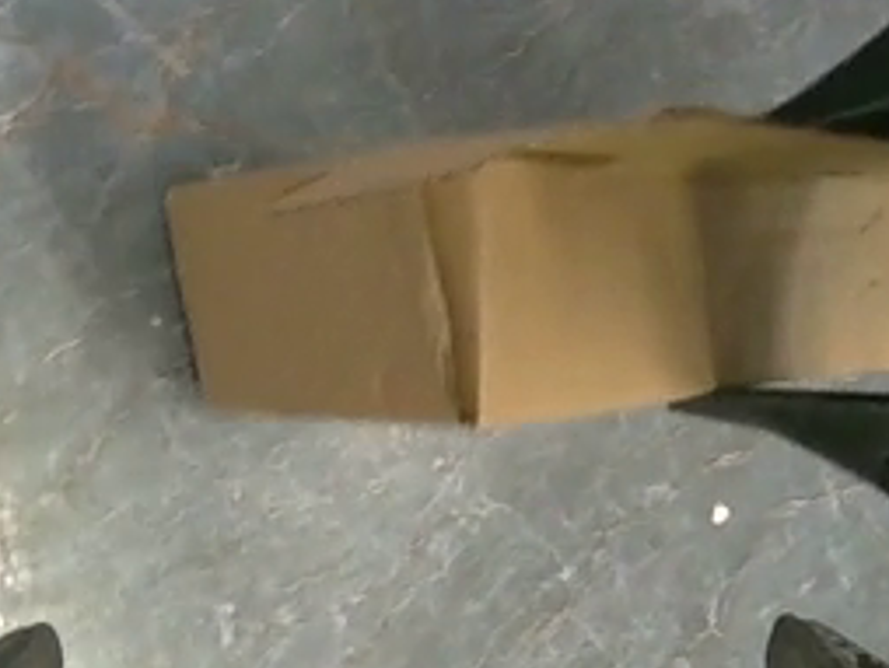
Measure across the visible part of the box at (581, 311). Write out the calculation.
Real size ≈ 5.4 cm
Opposite edges: (560, 127), (594, 415)
Size in pixels = √((594 − 560)² + (415 − 127)²) = 290 px
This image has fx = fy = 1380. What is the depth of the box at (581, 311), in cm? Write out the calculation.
Distance from the camera = focal length × real size / size in pixels = 1380 × 5.4 / 290 = 25.7 cm
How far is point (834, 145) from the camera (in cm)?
28.5
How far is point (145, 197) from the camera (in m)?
0.310
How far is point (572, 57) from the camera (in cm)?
38.3
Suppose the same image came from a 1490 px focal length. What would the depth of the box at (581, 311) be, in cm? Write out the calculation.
Distance from the camera = focal length × real size / size in pixels = 1490 × 5.4 / 290 = 27.7 cm
